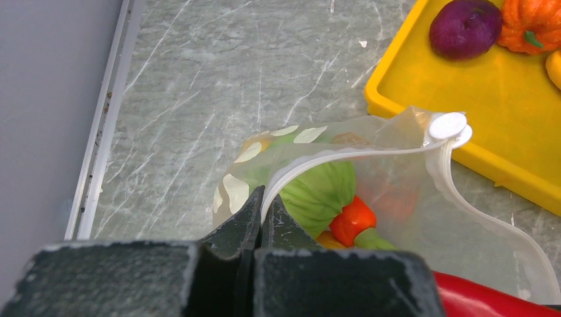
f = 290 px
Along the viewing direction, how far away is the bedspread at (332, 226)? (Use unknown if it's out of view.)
unknown
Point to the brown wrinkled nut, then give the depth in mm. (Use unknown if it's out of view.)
unknown
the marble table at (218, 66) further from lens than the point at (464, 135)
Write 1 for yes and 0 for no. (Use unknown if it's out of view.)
1
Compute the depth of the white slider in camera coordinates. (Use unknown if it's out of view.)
127 millimeters.
